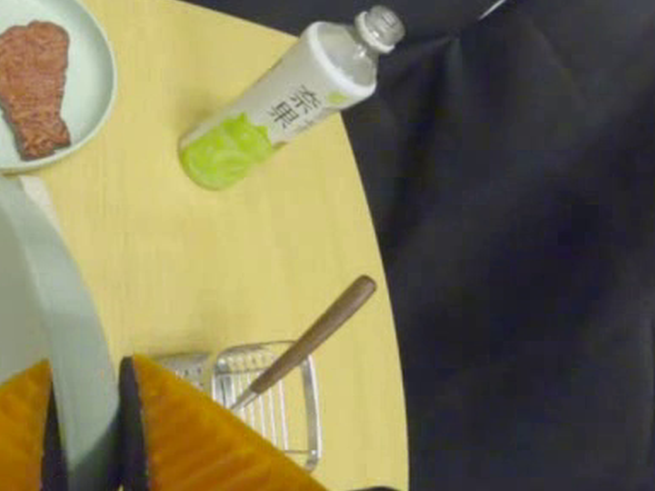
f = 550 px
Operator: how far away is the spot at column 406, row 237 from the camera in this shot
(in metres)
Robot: About 0.979 m
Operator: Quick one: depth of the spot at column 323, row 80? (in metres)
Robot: About 0.331 m
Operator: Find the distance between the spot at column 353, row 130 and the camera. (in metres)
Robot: About 1.017 m
